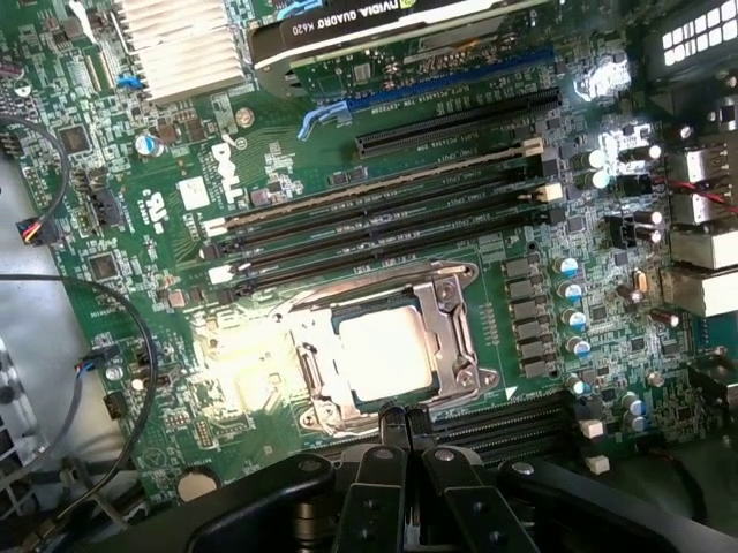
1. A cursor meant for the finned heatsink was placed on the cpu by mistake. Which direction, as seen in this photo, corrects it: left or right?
Left
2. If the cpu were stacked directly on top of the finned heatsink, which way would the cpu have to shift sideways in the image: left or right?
Left
